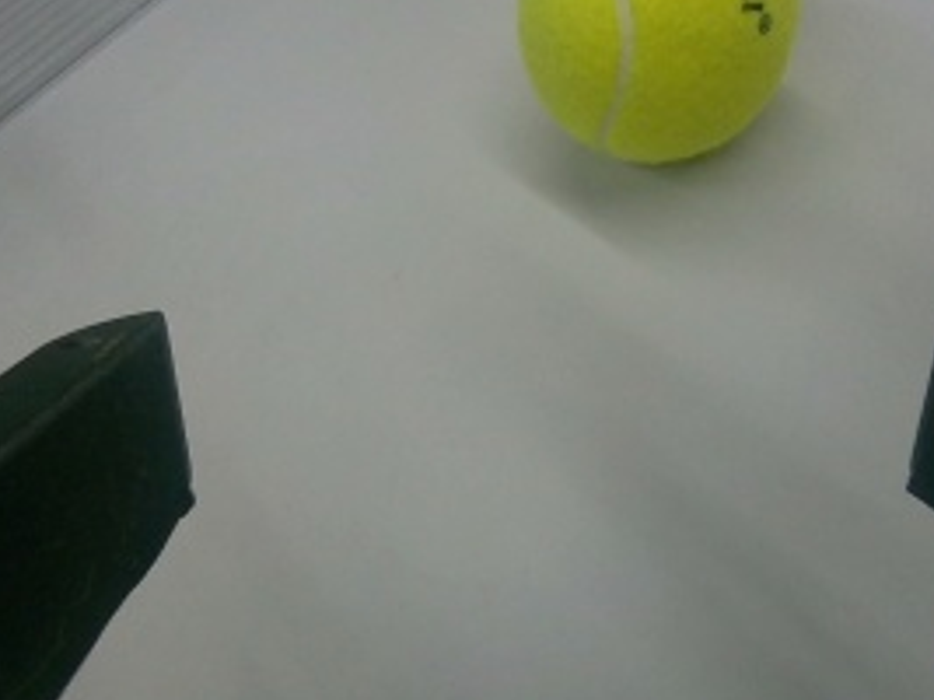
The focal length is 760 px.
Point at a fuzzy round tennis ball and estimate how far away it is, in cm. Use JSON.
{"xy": [659, 40], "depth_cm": 15.8}
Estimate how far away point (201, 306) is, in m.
0.226
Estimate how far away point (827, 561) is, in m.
0.152
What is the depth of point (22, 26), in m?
0.321
